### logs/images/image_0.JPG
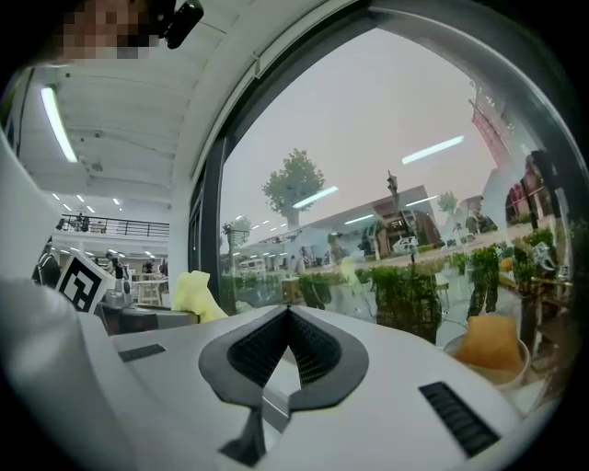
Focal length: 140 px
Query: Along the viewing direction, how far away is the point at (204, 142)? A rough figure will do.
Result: The camera sees the point at (204, 142) at a depth of 1.2 meters.
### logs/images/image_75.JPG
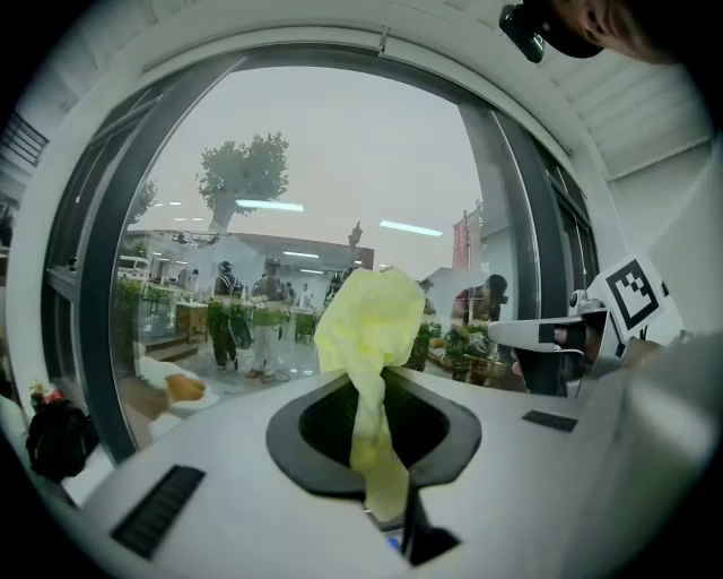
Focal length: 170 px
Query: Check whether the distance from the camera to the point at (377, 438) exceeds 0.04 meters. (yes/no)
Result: yes
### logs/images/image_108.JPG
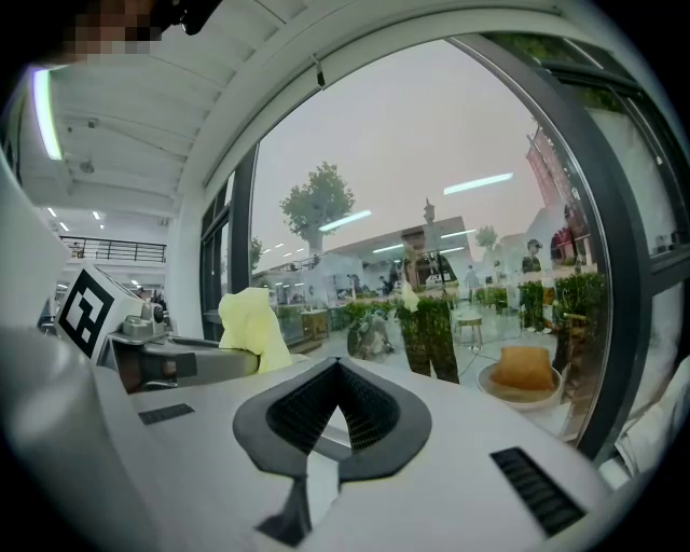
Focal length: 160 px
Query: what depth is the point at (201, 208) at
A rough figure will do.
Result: The point at (201, 208) is at a depth of 1.7 meters.
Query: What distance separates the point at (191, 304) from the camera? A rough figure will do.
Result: From the lens, the point at (191, 304) is about 1.6 meters away.
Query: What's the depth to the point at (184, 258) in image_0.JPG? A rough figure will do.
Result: Along the camera's viewing axis, the point at (184, 258) in image_0.JPG is 1.4 meters out.
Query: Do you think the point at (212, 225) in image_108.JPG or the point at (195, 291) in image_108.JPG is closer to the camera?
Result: Comparing the point at (212, 225) in image_108.JPG with the point at (195, 291) in image_108.JPG, the nearer to the camera is the point at (212, 225) in image_108.JPG.
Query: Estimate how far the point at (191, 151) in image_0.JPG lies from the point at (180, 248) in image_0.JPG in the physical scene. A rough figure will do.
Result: Going straight from the point at (180, 248) in image_0.JPG to the point at (191, 151) in image_0.JPG covers 1.2 meters.
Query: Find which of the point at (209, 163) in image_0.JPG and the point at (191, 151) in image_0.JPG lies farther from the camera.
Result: Of the two, the point at (209, 163) in image_0.JPG and the point at (191, 151) in image_0.JPG, the farther is the point at (191, 151) in image_0.JPG.
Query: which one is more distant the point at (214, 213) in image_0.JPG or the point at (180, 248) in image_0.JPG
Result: Of the point at (214, 213) in image_0.JPG and the point at (180, 248) in image_0.JPG, the camera is farther from the point at (180, 248) in image_0.JPG.
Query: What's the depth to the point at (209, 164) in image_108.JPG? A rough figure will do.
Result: Along the camera's viewing axis, the point at (209, 164) in image_108.JPG is 1.3 meters out.
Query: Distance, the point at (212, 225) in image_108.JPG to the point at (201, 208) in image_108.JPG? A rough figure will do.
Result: The vector from the point at (212, 225) in image_108.JPG to the point at (201, 208) in image_108.JPG has a length of 0.9 meters.
